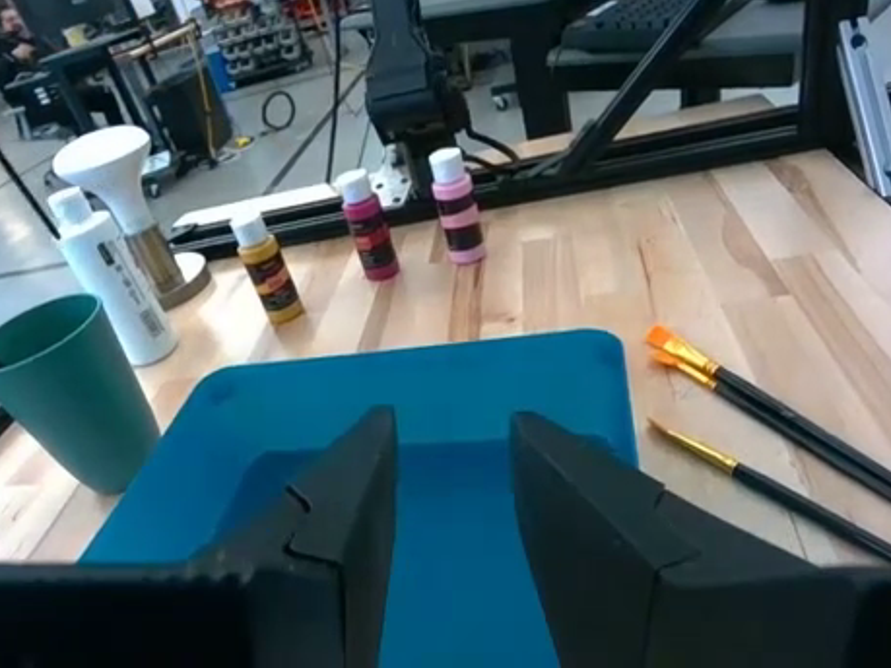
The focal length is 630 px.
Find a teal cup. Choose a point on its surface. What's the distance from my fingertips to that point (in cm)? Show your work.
Where the fingertips would meet: at (454, 433), depth ≈ 11.0 cm
Teal cup: at (65, 385), depth ≈ 37.0 cm
Ahead = object depth − fingertip depth = 37.0 − 11.0 = 26.0 cm
Right of the fingertips ≈ -20.6 cm
Down from the fingertips ≈ 1.7 cm
Total distance = √(ahead² + right² + down²) = √(26.0² + (-20.6)² + 1.7²) = 33.2 cm
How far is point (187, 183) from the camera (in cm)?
407.7
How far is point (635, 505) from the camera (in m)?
0.070
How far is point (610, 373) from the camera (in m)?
0.324
